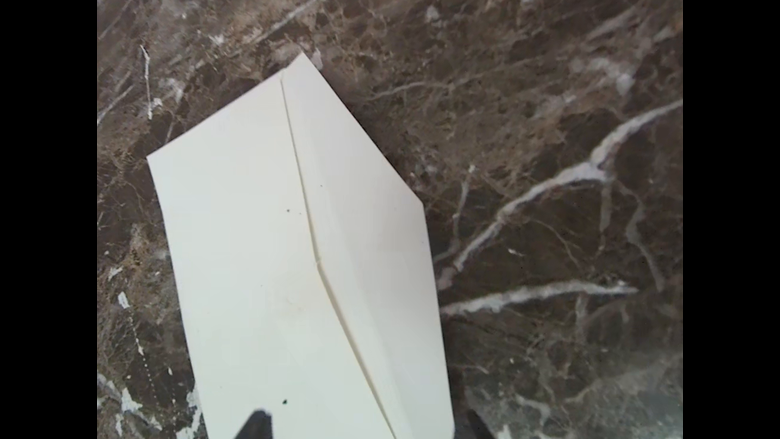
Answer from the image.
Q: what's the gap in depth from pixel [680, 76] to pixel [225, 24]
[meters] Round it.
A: Pixel [225, 24] sits deeper in the scene than pixel [680, 76], by 0.07 meters.
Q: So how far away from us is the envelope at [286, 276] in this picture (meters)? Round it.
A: In camera coordinates, the envelope at [286, 276] has a depth of 0.21 meters.
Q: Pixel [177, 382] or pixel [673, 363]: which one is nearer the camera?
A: In the depth comparison of pixel [177, 382] and pixel [673, 363], the closer one is pixel [673, 363].
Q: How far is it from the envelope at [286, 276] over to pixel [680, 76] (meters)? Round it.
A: Measured point to point, the envelope at [286, 276] and pixel [680, 76] are 0.20 meters apart.
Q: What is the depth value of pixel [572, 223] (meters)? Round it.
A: Pixel [572, 223] has a depth from the camera of 0.18 meters.
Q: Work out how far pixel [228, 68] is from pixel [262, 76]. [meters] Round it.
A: The 3D distance between pixel [228, 68] and pixel [262, 76] comes to 0.03 meters.
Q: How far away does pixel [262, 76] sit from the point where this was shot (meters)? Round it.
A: Relative to the camera, pixel [262, 76] sits at a depth of 0.23 meters.
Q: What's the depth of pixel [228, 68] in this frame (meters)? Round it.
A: The picture puts pixel [228, 68] at a depth of 0.24 meters.
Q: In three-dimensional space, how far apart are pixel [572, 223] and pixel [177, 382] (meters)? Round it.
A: The distance of pixel [572, 223] from pixel [177, 382] is about 0.23 meters.
